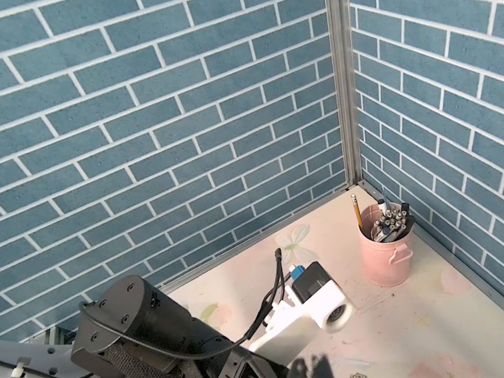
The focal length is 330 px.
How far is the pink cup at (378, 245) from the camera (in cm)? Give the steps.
Physical span ≈ 8.0 cm
Endpoints: (360, 247), (409, 243)
Span in the image = sqrt((409 - 360)^2 + (247 - 243)^2) = 49 px
Depth = focal length * physical span / span in the image = 330 * 8.0 / 49 = 53.9 cm
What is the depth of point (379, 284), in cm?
61.4
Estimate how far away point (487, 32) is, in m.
0.41
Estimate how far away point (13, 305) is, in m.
0.60
